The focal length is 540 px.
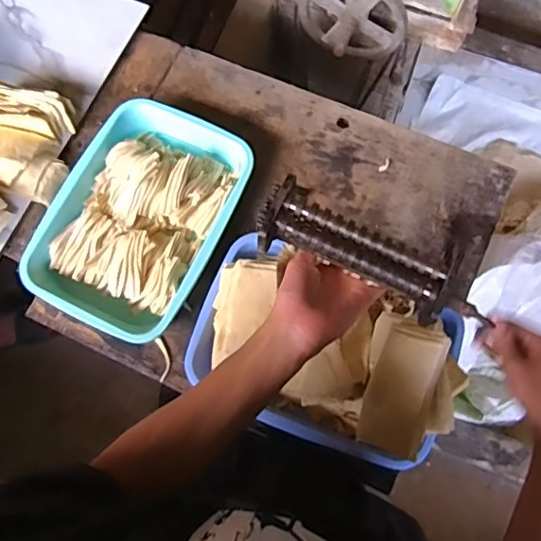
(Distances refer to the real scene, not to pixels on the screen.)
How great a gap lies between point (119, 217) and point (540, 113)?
1.40 m

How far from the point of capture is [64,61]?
822 mm

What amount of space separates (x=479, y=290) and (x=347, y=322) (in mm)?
863

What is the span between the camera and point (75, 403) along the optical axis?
5.578 ft

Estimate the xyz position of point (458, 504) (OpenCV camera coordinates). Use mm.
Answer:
(478, 597, 1369)

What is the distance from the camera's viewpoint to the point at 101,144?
74.6 centimetres

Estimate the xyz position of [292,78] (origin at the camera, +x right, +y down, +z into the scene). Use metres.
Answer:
(0.049, -0.427, 1.193)

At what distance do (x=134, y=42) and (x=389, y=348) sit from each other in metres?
0.61

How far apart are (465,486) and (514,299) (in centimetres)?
49.5

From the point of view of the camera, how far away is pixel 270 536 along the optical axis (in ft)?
1.37

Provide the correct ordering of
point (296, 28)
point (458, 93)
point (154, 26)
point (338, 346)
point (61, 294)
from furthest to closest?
point (458, 93) → point (154, 26) → point (296, 28) → point (61, 294) → point (338, 346)

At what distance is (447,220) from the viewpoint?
28.86 inches

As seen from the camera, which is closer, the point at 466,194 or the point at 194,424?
the point at 194,424

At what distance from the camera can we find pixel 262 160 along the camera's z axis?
784 mm

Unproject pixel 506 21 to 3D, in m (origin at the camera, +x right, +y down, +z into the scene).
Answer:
(0.821, -0.867, 1.869)

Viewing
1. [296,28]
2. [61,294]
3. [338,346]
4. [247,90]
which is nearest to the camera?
[338,346]

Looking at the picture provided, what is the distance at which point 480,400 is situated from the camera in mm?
1256

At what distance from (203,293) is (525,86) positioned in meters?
1.32

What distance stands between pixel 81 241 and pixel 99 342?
0.14 metres

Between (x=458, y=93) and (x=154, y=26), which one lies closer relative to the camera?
(x=154, y=26)

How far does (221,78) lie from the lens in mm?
813

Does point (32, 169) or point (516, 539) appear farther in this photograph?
point (32, 169)

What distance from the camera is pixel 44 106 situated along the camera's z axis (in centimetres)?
72.6
